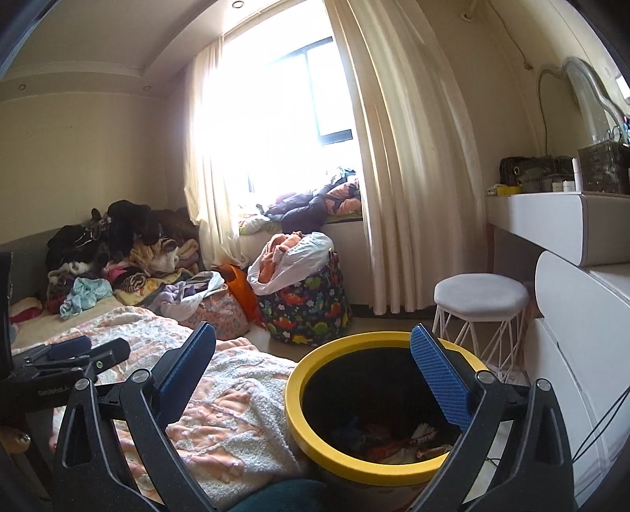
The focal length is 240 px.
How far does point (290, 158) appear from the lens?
2363 millimetres

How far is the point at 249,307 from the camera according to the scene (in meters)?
1.738

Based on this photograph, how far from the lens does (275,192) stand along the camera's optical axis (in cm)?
228.9

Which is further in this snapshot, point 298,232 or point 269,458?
point 298,232

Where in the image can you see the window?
(276, 99)

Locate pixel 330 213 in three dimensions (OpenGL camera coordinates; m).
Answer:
(0.111, 0.287, -1.527)

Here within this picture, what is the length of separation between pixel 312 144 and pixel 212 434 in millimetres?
2424

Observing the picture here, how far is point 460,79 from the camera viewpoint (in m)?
0.878

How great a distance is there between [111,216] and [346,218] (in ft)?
5.895

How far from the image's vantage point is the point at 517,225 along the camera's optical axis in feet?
2.009

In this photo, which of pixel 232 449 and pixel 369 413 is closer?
pixel 232 449

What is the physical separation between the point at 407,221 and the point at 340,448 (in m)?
1.107

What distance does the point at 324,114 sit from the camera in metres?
2.097

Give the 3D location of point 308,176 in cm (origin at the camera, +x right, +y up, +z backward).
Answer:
(-4.7, 82.4, -232.9)

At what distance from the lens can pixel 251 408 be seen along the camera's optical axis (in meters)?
0.285

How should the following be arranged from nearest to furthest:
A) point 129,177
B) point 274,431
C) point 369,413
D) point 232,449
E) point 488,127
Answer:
1. point 232,449
2. point 274,431
3. point 369,413
4. point 488,127
5. point 129,177

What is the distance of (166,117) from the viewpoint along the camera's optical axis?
85.73 inches

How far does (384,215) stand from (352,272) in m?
0.437
